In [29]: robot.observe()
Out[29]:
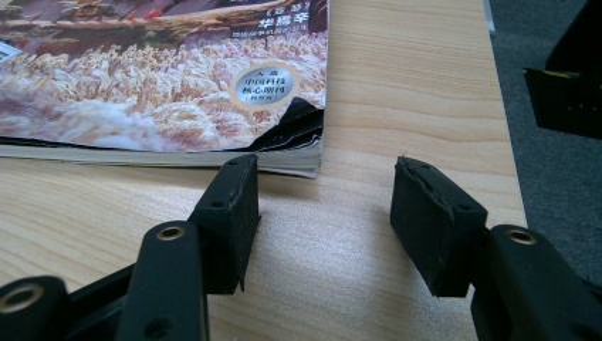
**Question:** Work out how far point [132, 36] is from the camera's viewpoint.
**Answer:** 16.2 cm.

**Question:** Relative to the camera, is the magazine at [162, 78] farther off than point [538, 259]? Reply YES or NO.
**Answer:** YES.

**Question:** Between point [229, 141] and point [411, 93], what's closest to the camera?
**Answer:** Point [229, 141].

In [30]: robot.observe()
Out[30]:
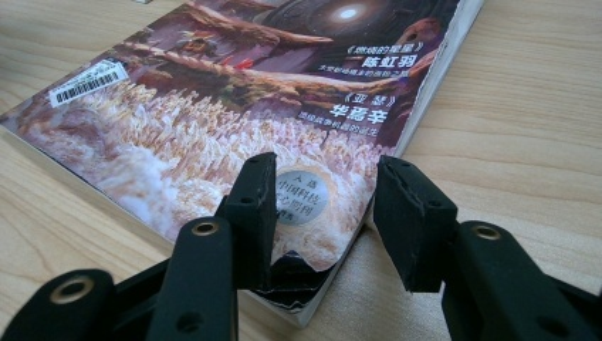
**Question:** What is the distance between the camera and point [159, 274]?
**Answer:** 6.7 cm.

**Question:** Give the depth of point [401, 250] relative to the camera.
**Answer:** 7.8 cm.

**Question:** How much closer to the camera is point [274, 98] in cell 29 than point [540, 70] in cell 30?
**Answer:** 3.2 cm.

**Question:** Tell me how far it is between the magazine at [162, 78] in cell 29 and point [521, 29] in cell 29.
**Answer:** 169.1 cm.

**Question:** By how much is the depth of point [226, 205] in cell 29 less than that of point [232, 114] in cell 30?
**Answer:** 6.9 cm.

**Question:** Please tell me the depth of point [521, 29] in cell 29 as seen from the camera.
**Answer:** 134.6 cm.

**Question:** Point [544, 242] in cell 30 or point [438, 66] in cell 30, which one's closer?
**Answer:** Point [544, 242] in cell 30.

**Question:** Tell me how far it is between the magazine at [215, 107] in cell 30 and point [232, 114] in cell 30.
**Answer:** 1.5 cm.

